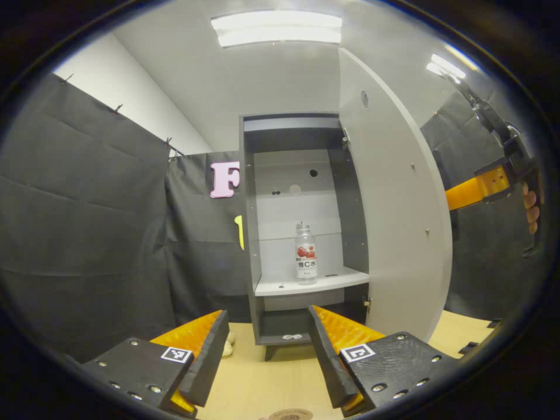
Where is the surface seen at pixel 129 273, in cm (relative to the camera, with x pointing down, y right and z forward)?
(41.8, -84.9, 75.4)

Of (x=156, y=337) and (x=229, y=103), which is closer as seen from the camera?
(x=156, y=337)

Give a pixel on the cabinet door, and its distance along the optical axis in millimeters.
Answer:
(402,221), 346 millimeters

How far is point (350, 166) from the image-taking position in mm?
628

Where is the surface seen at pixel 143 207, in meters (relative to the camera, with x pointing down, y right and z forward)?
(-0.023, -0.924, 1.029)

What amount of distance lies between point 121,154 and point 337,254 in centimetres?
144.3

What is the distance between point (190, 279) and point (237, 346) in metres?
0.671

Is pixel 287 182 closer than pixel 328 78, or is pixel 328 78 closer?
pixel 287 182

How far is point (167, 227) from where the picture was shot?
118.1 centimetres

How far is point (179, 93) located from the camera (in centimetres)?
197.6

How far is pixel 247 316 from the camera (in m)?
1.005

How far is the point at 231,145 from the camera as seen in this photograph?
3570 millimetres

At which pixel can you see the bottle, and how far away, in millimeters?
(305, 261), 558 millimeters

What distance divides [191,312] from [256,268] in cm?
87.6

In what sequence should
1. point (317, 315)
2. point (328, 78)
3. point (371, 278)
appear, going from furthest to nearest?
point (328, 78) > point (371, 278) > point (317, 315)

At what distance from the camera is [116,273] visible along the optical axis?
0.662 metres

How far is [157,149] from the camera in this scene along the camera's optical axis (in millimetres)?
1269

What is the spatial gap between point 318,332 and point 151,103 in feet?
8.869

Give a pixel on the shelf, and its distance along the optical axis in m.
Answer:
[311, 284], 0.537 m

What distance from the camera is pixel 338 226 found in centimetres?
82.4
